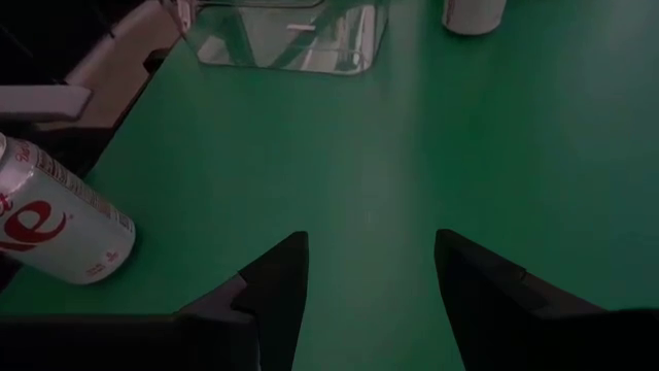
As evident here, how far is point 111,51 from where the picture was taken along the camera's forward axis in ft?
7.027

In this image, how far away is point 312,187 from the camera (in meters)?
0.303

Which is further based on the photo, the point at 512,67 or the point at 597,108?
the point at 512,67

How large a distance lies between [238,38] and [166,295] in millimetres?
339

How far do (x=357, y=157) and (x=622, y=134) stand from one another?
0.760ft

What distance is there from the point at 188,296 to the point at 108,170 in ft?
0.599

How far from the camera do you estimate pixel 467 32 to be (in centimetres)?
38.3

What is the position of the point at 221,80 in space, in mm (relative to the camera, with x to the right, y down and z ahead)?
(-135, -129, 408)

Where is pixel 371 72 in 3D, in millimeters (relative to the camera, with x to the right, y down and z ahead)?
(44, -129, 380)

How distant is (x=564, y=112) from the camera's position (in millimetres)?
312

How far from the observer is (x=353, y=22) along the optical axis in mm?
437

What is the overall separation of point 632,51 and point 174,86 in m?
0.512

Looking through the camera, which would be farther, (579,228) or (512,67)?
(512,67)

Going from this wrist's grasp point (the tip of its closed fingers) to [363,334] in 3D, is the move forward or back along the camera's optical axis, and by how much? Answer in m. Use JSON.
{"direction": "forward", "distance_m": 0.119}

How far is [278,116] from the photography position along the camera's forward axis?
360mm

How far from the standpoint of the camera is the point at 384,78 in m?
0.371

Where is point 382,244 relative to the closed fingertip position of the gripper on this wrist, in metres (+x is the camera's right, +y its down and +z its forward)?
(0.028, 0.027, 0.154)

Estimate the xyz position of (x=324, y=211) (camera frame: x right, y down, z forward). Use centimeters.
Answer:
(-0.7, 2.1, 28.7)

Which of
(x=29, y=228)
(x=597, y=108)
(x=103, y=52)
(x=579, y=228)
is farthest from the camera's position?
(x=103, y=52)

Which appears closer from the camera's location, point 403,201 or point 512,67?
point 403,201

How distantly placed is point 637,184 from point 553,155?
6.2 centimetres

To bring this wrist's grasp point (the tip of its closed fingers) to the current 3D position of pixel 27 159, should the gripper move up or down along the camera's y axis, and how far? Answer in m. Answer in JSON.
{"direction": "up", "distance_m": 0.035}

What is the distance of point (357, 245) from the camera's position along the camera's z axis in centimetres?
26.5

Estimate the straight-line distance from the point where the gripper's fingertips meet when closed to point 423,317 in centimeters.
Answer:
14.9

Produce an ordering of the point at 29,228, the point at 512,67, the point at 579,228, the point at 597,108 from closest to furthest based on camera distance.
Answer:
the point at 29,228 → the point at 579,228 → the point at 597,108 → the point at 512,67

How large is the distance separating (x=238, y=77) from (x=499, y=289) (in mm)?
401

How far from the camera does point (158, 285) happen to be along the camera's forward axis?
26.8cm
